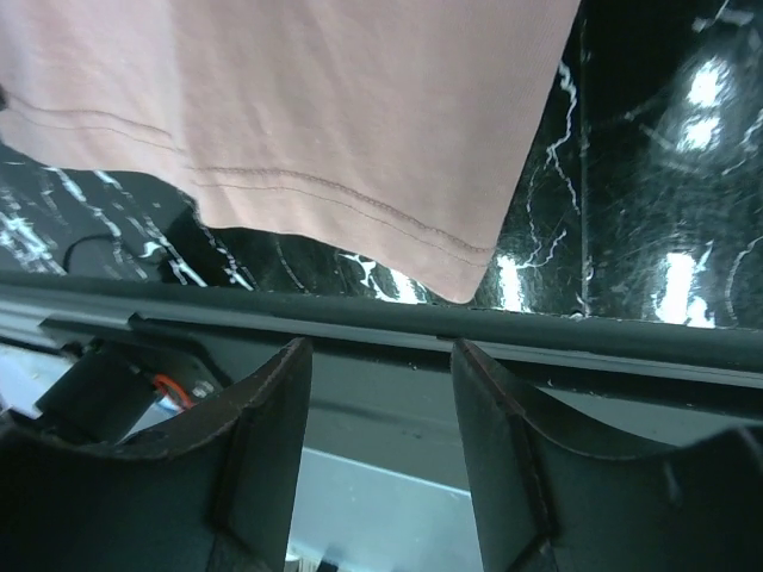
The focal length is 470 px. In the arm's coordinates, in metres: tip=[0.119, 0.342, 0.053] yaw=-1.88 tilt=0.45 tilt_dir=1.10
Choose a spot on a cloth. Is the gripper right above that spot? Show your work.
Cloth: at (366, 128)
Where the gripper would land: (420, 284)
Offset right in the image ≈ -0.021 m
Offset up in the image ≈ 0.054 m
Image right, in the arm's axes = (cos(yaw), sin(yaw)) = (cos(-1.88), sin(-1.88)) = (-0.304, -0.953)
Image up, in the arm's axes = (-sin(yaw), cos(yaw)) = (0.953, -0.304)
Move = offset right · image right + offset up · image up = -0.021 · (-0.304, -0.953) + 0.054 · (0.953, -0.304) = (0.058, 0.004) m
New position = tip + move = (0.119, 0.342) + (0.058, 0.004) = (0.177, 0.346) m
Length of the move = √(0.058² + 0.004²) = 0.058 m
Lined up (within 0.02 m)? 0.058 ≥ 0.02, so no
